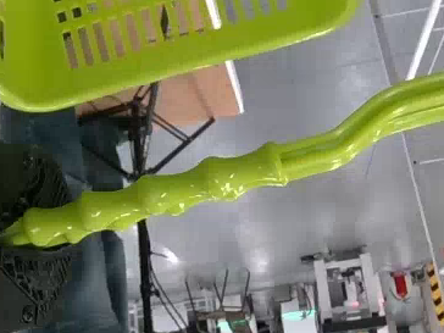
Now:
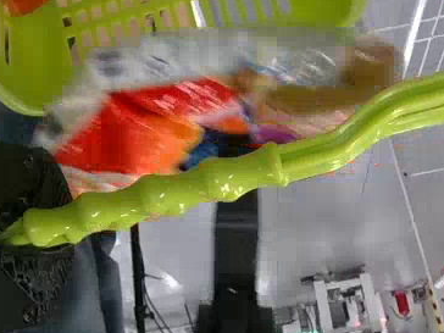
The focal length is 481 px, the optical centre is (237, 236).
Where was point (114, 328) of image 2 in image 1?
[118, 304]
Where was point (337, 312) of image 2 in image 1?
[335, 292]
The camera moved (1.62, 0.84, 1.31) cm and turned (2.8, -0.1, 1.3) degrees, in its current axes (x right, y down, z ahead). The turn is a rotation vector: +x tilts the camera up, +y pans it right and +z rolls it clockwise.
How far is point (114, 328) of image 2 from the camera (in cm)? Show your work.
In image 1: (118, 304)
Lens distortion: small
Without the rotation = (118, 304) rotated by (-2.8, 0.1, -1.3) degrees = (120, 331)
Parallax in x = 120 - 114 = 6 px, too small to triangulate
Depth by eye ≈ 141.5 cm
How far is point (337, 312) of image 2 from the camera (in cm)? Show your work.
In image 1: (335, 292)
Lens distortion: small
Without the rotation = (335, 292) rotated by (-2.8, 0.1, -1.3) degrees = (338, 314)
Parallax in y = 314 - 312 = 2 px, too small to triangulate
Depth by eye ≈ 441.0 cm
